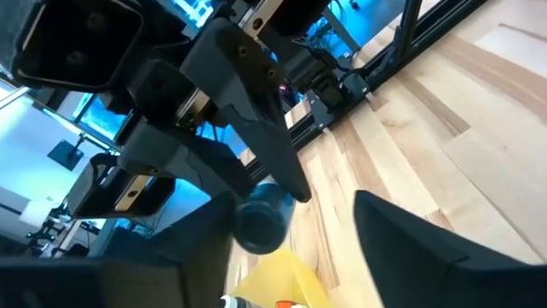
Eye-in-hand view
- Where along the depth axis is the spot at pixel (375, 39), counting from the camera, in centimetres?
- 68.2 cm.
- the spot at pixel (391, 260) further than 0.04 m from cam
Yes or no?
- Yes.
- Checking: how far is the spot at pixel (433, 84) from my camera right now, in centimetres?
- 46.4 cm.
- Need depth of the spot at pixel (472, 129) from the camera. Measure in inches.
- 14.6 in.
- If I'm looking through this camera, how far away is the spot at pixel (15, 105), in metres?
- 3.998 m.
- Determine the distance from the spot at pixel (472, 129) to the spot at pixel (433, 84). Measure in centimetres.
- 12.4 cm.
